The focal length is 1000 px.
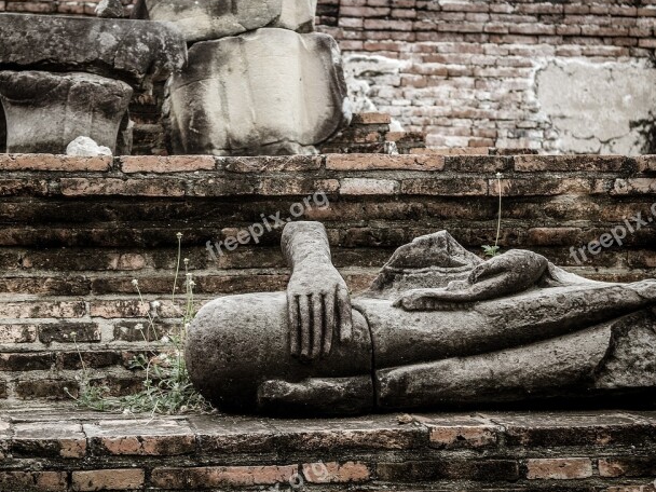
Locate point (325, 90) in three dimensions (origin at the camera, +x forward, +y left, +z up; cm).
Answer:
(512, 1, 79)

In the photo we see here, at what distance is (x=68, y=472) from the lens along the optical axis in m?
2.43

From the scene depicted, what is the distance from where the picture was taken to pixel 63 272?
3617 mm

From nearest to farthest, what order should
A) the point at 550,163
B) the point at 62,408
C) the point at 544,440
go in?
the point at 544,440, the point at 62,408, the point at 550,163

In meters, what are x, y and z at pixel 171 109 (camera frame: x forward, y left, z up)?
(5.17, 0.81, 0.71)

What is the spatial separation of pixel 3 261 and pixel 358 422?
1555 millimetres

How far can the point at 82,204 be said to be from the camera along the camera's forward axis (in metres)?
3.61

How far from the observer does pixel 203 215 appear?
3.73 m

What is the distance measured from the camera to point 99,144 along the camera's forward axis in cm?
429

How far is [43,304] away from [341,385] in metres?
1.27

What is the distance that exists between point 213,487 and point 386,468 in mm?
450

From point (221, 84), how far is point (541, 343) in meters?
2.57

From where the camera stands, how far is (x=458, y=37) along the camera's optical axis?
26.8ft

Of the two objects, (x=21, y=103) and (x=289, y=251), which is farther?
(x=21, y=103)

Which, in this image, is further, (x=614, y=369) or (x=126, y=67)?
(x=126, y=67)

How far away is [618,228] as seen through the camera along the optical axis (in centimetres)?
401

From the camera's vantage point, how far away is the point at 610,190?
3.98m

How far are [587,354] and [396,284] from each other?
64 centimetres

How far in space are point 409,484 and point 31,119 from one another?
2462mm

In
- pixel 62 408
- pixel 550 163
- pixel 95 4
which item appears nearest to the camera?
pixel 62 408

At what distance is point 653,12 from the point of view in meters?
8.48

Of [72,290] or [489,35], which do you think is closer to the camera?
[72,290]

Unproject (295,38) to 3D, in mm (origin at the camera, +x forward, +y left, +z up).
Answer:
(5060, 166, 1046)
